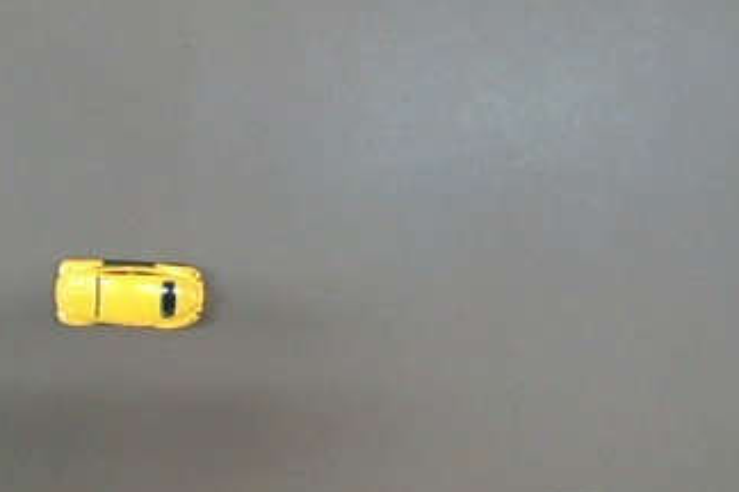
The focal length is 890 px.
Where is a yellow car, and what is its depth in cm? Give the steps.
Pixel: (101, 290)
Edges: (55, 290), (203, 297)
Apparent span = √((203 - 55)² + (297 - 290)²) = 148 px
Actual span ≈ 10.4 cm
Distance = focal length · actual span / apparent span = 890 · 10.4 / 148 = 62.5 cm
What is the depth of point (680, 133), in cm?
64.1
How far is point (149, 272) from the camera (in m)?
0.620
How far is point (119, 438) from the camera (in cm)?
65.0
